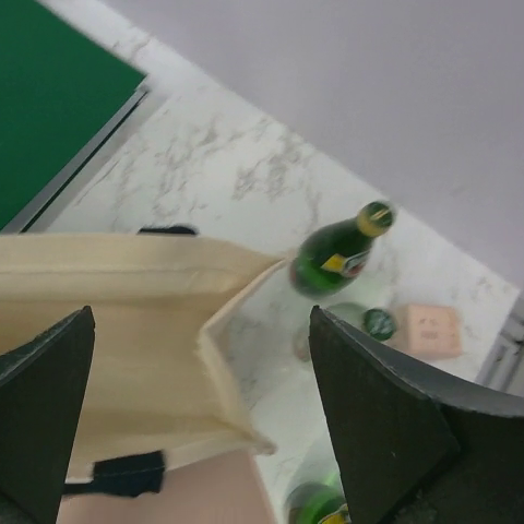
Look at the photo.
Were the green Perrier bottle near (333, 255) dragged directly toward the gripper, would it drift left or right in this view?
[a] right
[b] left
[b]

In a list sorted by increasing x-coordinate, would an object exactly at the image centre come after or before the bottle cap near (377, 217)?
[a] before
[b] after
[a]

